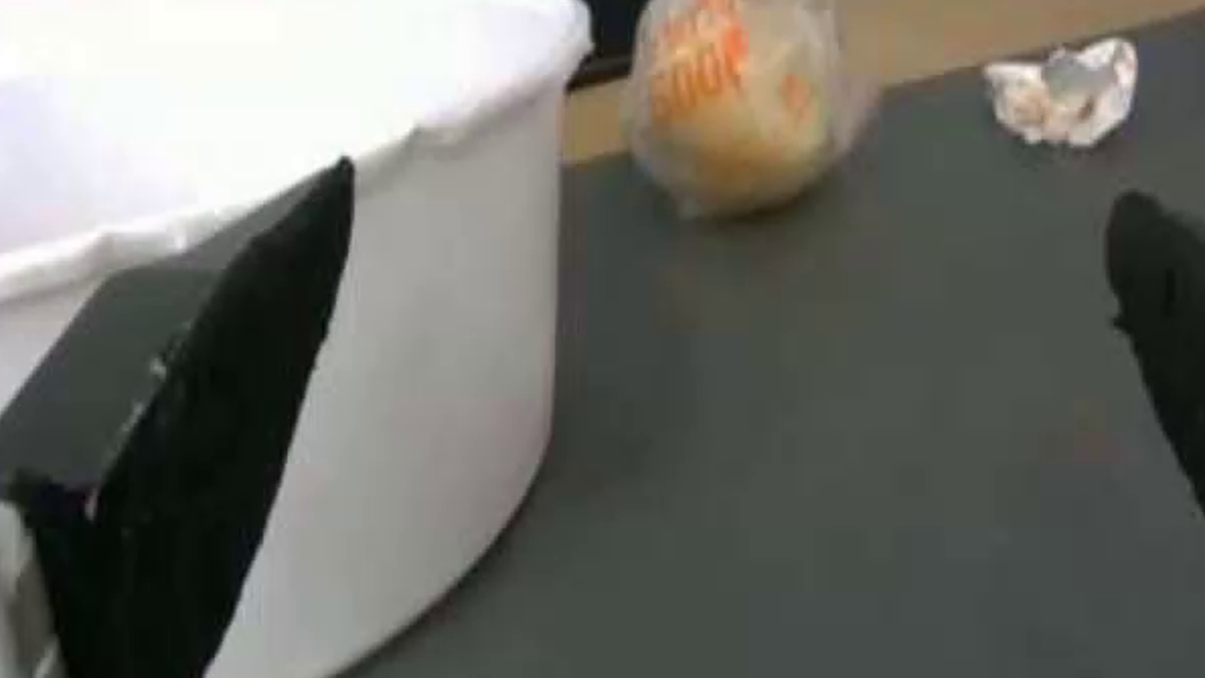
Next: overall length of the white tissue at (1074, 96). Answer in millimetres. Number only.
57
